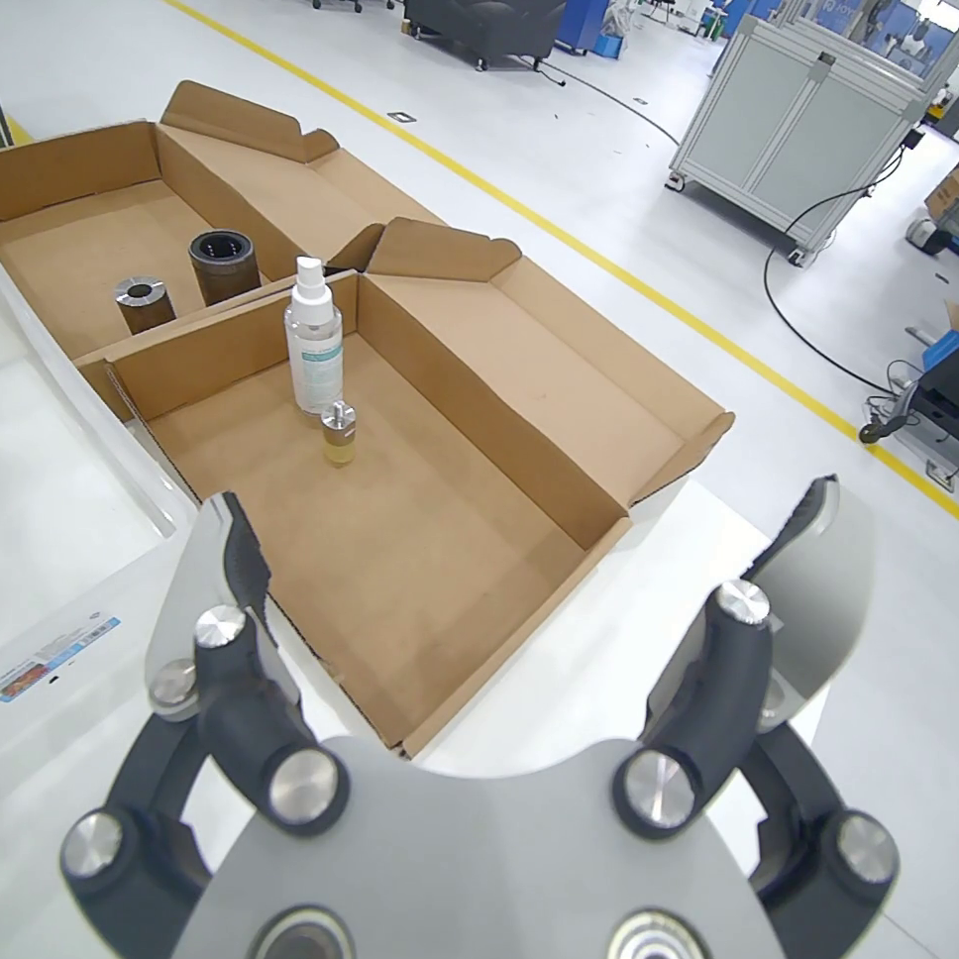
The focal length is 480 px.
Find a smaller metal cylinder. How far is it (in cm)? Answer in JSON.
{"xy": [144, 304], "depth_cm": 37.1}
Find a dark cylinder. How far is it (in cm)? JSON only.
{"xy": [224, 264], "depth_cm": 39.0}
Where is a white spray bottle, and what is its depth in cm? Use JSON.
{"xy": [313, 336], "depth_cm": 34.2}
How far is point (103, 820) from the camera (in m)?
0.063
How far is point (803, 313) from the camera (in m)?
2.242
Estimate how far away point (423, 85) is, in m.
2.681
